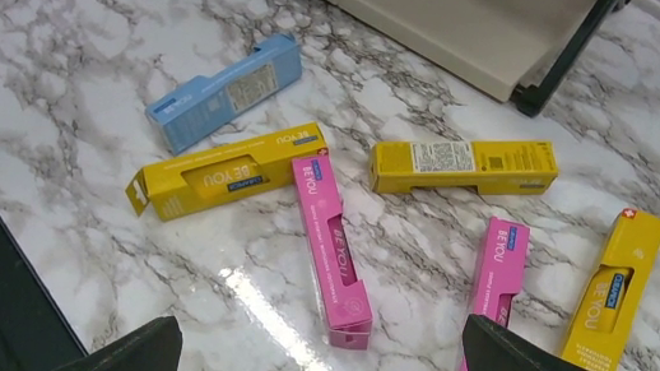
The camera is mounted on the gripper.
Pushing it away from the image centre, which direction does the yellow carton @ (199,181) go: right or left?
Left

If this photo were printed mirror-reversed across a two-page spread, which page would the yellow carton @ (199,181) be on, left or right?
Right

